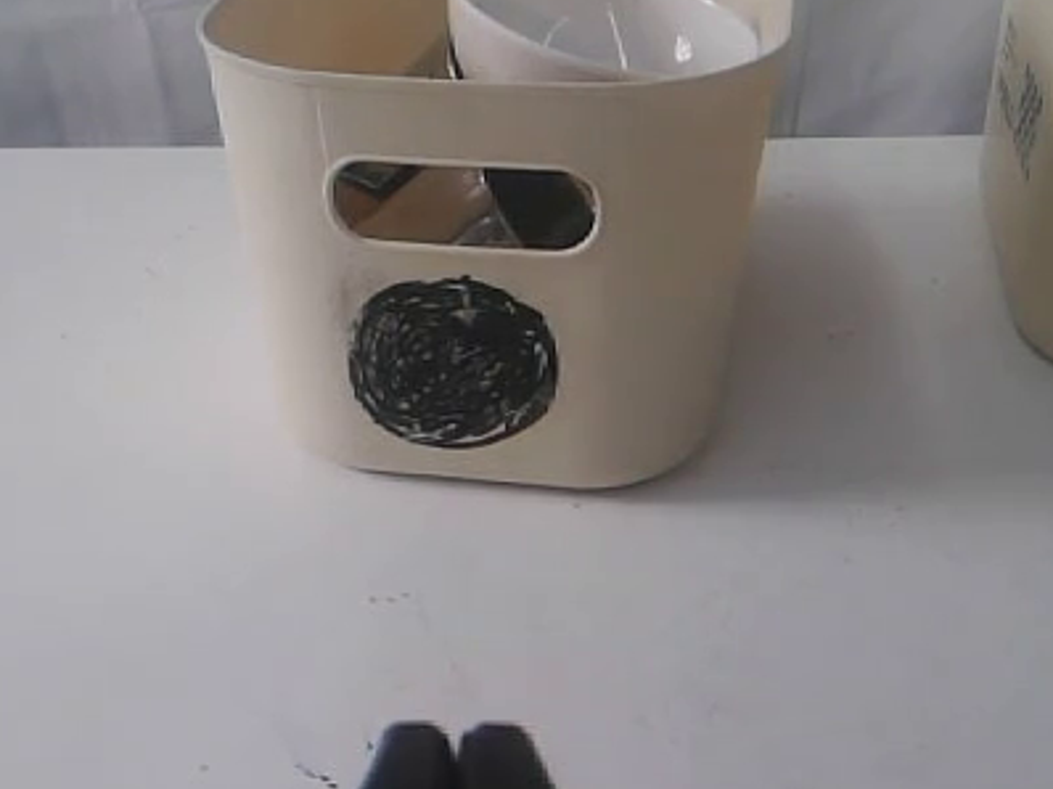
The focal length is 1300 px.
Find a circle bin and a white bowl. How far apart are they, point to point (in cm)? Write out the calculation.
Circle bin: pixel (567, 364), depth ≈ 40.0 cm
White bowl: pixel (538, 14), depth ≈ 47.9 cm
Gap across the image ≈ 13.4 cm
Depth gap = 47.9 - 40.0 = 7.9 cm
Straight-line distance = sqrt(gap across the image^2 + depth gap^2) = sqrt(13.4^2 + 7.9^2) = 15.6 cm
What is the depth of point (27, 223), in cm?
63.5
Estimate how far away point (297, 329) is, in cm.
41.5
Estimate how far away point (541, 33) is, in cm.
47.5
